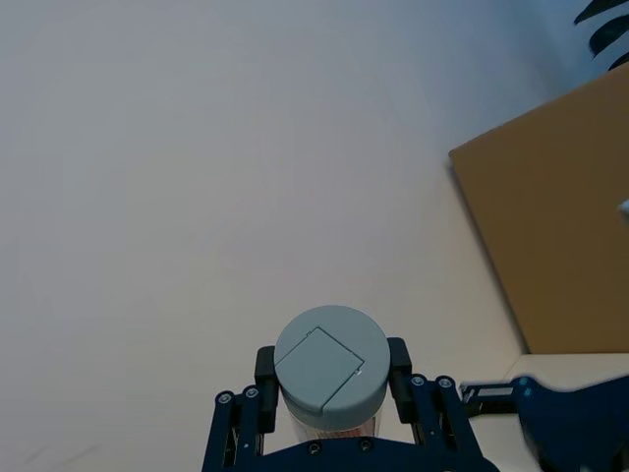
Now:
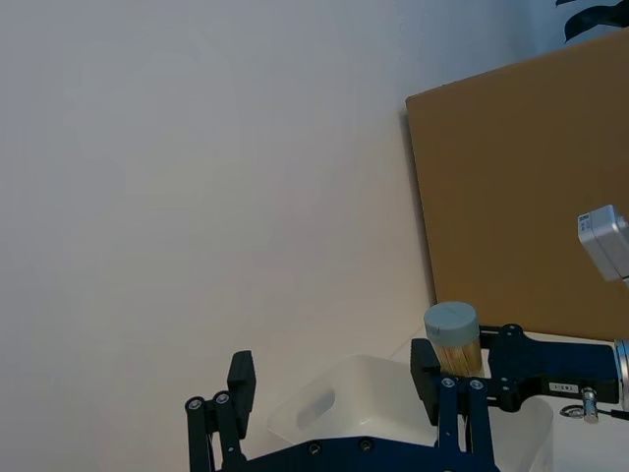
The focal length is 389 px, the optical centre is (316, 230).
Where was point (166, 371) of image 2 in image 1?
[290, 441]
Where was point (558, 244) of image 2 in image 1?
out of view
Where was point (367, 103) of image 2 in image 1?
[414, 167]
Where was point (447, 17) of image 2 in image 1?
[470, 70]
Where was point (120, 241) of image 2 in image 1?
[238, 333]
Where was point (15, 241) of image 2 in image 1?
[166, 348]
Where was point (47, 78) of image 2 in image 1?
[171, 217]
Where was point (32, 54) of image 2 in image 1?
[160, 203]
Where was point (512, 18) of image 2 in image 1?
[533, 49]
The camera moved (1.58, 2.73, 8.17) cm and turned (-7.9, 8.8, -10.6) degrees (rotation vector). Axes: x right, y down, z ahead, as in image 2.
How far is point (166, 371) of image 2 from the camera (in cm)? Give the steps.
In image 1: (290, 441)
Lens distortion: small
Corrected for the turn = (290, 441) rotated by (7.9, -8.8, 10.6) degrees = (200, 368)
Disparity in x = 200 − 166 = 34 px
Pixels from centre = 200 − 316 = -116 px
Depth = (focal length × move right − pixels from centre × move ahead) ÷ disparity = (389 × 1.58 − (-116) × 8.17) ÷ 34 = (614.62 − (-947.72)) ÷ 34 = 1562.34 ÷ 34 = 46.0 cm
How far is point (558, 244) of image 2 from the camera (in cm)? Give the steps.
In image 1: out of view, so can't triangulate
Depth ≈ 71.7 cm
